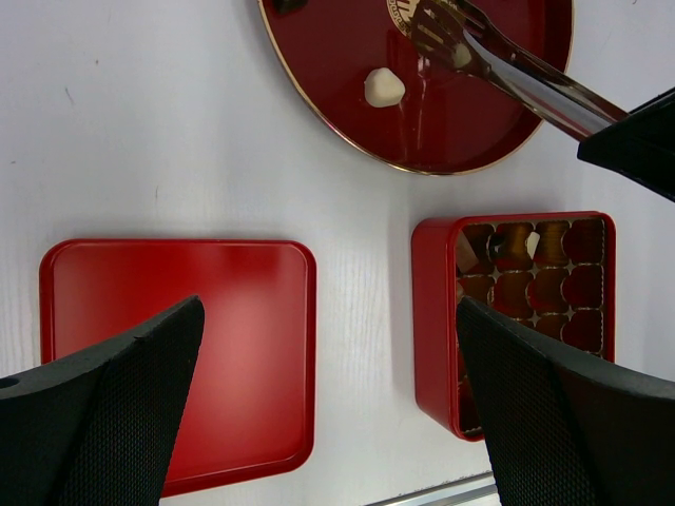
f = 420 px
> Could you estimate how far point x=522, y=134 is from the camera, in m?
0.377 m
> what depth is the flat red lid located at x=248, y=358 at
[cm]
32.0 cm
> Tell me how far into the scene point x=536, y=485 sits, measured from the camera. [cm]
9.3 cm
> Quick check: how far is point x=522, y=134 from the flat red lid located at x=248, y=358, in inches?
12.2 in
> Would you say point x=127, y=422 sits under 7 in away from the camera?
Yes
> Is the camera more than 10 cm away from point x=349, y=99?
Yes
